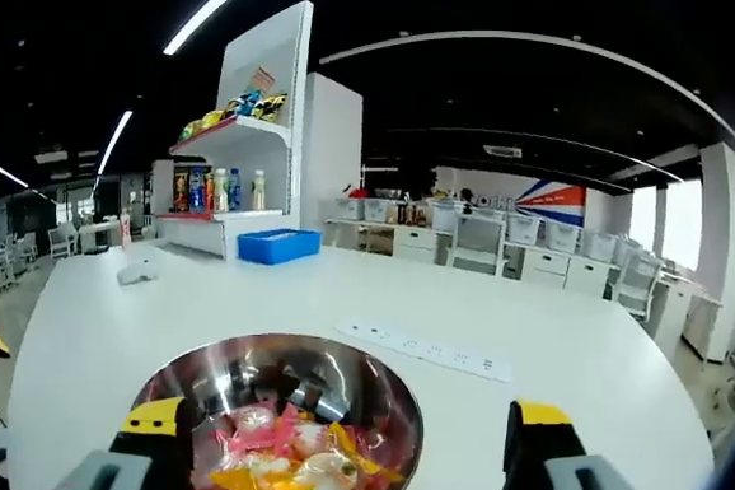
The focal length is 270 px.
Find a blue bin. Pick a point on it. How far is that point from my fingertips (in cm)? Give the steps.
Where the fingertips would meet: at (363, 385), depth: about 12.8 cm
Blue bin: at (279, 243), depth: about 86.4 cm
Forward = object depth - fingertip depth = 86.4 - 12.8 = 73.6 cm
Right of the fingertips: about -21.7 cm
Down from the fingertips: about -16.2 cm
Straight-line distance = sqrt(forward^2 + right^2 + down^2) = sqrt(73.6^2 + (-21.7)^2 + (-16.2)^2) = 78.4 cm
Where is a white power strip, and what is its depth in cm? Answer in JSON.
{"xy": [431, 349], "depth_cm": 38.9}
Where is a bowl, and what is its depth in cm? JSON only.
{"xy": [177, 377], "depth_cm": 17.9}
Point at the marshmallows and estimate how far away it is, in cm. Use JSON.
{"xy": [291, 460], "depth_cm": 15.3}
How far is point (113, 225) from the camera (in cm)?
411.2
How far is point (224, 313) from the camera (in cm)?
48.6
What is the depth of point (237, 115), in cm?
79.8
